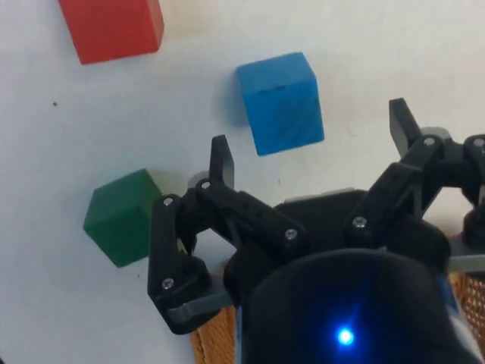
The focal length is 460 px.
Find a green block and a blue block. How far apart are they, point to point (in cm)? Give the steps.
Green block: at (117, 221), depth ≈ 34.7 cm
Blue block: at (278, 86), depth ≈ 29.4 cm
Gap across the image ≈ 14.8 cm
Depth gap = 34.7 − 29.4 = 5.3 cm
Distance = √(gap across the image² + depth gap²) = √(14.8² + 5.3²) = 15.7 cm
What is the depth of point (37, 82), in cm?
33.5
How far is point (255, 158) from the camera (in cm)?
38.4
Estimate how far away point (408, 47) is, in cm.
34.1
